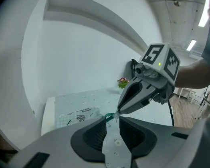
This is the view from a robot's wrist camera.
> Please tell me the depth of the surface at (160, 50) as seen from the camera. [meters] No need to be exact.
0.08 meters
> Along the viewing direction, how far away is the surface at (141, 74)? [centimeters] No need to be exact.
14 centimeters
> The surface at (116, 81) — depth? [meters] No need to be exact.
0.83 meters
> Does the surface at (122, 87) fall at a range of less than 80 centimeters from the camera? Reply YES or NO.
YES
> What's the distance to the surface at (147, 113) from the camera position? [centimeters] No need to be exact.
29 centimeters
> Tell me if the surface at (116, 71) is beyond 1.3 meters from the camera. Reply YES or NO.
NO
